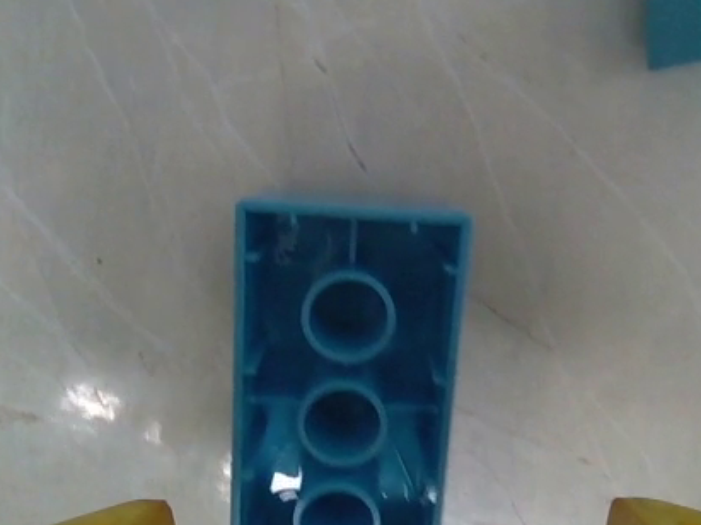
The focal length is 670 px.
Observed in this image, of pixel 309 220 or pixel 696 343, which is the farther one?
pixel 696 343

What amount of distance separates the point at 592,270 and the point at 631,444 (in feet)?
0.11

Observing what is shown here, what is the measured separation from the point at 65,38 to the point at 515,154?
7.5 cm

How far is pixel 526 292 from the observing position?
0.377 ft

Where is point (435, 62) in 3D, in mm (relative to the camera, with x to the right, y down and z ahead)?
(14, -32, 108)

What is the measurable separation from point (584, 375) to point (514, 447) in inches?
0.72

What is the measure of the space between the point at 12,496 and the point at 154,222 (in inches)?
2.31

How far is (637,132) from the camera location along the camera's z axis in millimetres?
109

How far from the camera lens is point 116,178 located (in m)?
0.11

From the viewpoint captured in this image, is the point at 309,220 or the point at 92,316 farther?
the point at 92,316

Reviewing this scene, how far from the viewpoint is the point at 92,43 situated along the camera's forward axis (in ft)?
0.36

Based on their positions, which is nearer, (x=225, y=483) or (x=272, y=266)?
(x=272, y=266)

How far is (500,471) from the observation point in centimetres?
12.1

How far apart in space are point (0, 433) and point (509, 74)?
109mm

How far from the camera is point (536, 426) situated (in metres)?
0.12

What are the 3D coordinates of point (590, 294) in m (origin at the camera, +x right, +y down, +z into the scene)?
(0.042, 0.006, 0.115)

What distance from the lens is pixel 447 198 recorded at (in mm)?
112

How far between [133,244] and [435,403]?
0.06m

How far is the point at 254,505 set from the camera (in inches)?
4.09

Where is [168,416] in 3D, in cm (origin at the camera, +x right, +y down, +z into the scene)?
(-3.3, 2.8, 12.1)

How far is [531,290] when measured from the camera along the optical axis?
11.5 cm
